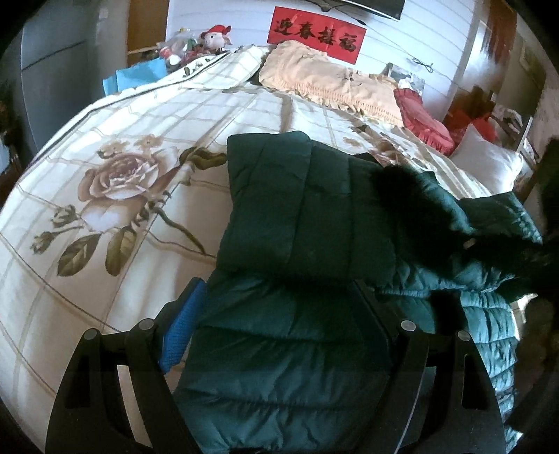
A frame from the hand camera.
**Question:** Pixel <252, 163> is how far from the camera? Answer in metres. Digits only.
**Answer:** 0.199

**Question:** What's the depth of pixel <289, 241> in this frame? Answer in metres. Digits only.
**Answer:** 0.163

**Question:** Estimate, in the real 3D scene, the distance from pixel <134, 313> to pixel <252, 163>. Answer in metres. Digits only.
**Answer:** 0.172

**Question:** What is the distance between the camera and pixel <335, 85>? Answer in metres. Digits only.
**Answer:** 0.726

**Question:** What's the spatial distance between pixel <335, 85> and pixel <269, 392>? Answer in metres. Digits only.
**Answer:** 0.966

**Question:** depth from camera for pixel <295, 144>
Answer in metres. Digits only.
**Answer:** 0.230

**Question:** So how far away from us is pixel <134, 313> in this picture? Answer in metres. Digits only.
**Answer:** 0.137

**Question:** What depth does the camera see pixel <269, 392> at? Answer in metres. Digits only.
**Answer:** 0.103

